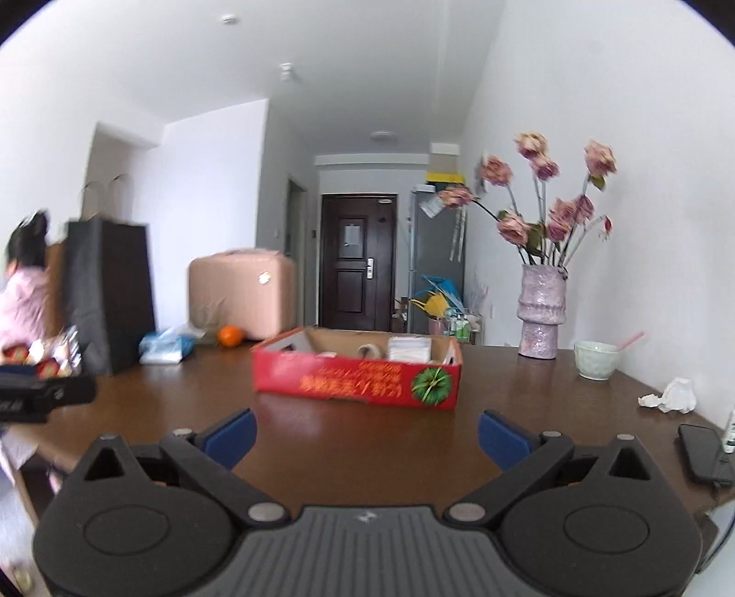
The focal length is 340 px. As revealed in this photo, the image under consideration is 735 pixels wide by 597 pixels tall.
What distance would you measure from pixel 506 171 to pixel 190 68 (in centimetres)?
280.7

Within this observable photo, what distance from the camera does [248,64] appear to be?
201.0 cm

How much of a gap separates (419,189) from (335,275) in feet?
7.276

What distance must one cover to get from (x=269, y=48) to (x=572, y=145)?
2274 mm

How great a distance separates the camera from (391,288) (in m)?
4.997

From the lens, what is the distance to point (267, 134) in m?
2.809

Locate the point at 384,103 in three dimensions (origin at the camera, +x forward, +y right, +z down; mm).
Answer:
(2796, 149, -2231)

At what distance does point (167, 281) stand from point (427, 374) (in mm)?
3377

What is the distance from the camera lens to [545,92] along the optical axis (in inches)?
38.70

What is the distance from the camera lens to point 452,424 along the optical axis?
1.405ft

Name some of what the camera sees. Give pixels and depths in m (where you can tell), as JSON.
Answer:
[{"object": "clear plastic case", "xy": [410, 348]}, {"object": "tape roll", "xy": [371, 351]}, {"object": "bowl", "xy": [597, 359], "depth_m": 0.579}, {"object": "phone", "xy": [703, 452]}]

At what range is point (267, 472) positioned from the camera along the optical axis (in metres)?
0.304

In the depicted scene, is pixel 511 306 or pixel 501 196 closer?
pixel 511 306

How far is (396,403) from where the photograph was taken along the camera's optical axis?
1.594 ft

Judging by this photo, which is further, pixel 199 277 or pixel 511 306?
pixel 511 306

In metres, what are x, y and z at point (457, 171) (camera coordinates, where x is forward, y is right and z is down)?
(3.536, 1.021, -1.842)

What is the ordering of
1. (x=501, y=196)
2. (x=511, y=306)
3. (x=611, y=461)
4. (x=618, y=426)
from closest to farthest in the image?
1. (x=611, y=461)
2. (x=618, y=426)
3. (x=511, y=306)
4. (x=501, y=196)

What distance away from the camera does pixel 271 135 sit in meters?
2.912
